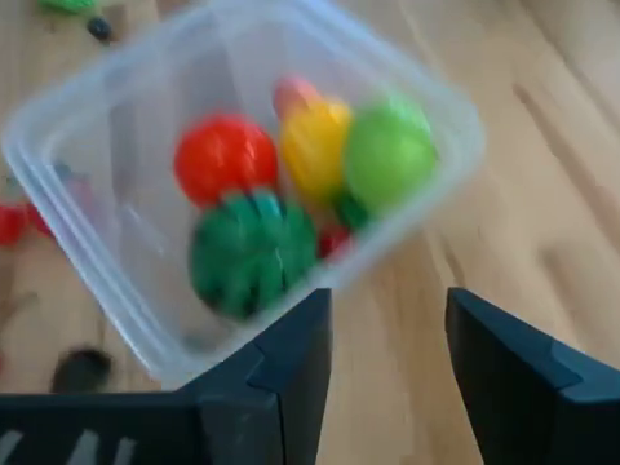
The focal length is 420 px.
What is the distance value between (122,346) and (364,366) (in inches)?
4.98

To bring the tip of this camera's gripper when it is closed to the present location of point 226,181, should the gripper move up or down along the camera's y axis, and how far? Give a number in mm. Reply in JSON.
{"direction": "up", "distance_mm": 45}

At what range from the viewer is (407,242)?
0.760ft

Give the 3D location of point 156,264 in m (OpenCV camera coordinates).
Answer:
(-0.085, 0.018, 0.245)

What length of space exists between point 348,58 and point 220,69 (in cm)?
9.3

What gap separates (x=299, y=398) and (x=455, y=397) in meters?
0.155

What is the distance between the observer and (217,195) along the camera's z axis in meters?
0.222

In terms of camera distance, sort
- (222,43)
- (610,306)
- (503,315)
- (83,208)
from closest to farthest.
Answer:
1. (503,315)
2. (610,306)
3. (83,208)
4. (222,43)

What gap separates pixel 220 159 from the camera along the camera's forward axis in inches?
8.71

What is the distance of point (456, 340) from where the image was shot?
9.4cm

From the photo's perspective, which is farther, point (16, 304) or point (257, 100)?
point (257, 100)

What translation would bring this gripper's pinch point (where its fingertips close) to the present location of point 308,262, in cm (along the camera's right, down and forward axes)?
(-2.3, -0.5, 8.9)

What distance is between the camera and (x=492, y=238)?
0.226 m

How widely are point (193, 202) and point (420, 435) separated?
0.542 feet

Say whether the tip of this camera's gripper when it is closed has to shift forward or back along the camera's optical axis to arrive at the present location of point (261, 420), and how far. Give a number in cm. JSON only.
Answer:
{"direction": "back", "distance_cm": 5.6}

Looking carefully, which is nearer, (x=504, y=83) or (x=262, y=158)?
(x=262, y=158)

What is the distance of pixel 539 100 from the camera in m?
0.262

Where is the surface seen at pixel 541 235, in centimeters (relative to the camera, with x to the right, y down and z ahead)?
(13.0, 0.2, 22.3)

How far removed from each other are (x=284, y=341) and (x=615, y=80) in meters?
0.308

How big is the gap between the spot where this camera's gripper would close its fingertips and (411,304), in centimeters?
11.5

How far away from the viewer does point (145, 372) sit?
0.220 m

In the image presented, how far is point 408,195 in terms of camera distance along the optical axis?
0.185 metres

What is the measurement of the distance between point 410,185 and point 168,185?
15.5cm

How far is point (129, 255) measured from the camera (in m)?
0.250

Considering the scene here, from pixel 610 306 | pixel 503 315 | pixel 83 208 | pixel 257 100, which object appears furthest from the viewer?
pixel 257 100

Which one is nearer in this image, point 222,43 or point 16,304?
point 16,304

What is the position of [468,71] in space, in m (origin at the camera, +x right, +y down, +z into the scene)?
(0.109, -0.111, 0.279)
